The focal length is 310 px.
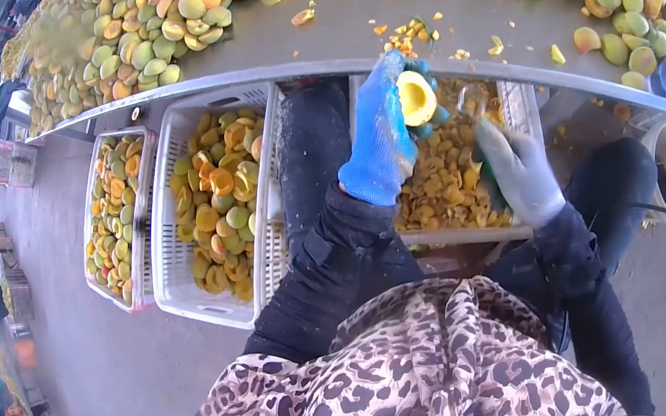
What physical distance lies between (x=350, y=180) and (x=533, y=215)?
6.63 inches

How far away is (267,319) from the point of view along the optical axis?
289 mm

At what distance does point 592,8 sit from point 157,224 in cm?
102.7

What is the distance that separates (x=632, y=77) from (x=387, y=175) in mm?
455

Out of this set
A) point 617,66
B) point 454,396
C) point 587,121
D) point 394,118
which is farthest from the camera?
point 587,121

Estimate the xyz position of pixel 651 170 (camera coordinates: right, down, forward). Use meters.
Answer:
(0.445, -0.053, 0.256)

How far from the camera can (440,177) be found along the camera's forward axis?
0.630 m

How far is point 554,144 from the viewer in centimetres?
66.3

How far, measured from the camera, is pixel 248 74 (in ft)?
1.427

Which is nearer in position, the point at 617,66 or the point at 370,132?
the point at 370,132

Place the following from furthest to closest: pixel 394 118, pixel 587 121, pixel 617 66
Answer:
pixel 587 121 > pixel 617 66 > pixel 394 118

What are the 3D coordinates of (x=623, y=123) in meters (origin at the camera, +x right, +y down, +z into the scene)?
(0.849, -0.258, 0.582)

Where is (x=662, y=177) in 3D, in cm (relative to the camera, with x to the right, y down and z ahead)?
(81.7, -7.6, 43.0)

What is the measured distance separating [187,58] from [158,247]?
44.7cm

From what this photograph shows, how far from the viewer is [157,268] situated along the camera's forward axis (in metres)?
0.671

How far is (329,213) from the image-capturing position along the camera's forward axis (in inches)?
10.94

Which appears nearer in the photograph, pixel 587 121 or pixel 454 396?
pixel 454 396

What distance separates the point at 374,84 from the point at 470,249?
0.587m

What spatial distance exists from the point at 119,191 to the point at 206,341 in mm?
589

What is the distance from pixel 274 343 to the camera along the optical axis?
0.903ft

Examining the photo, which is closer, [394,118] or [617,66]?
[394,118]

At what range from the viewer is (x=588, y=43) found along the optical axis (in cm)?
30.2

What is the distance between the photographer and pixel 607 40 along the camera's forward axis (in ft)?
0.964
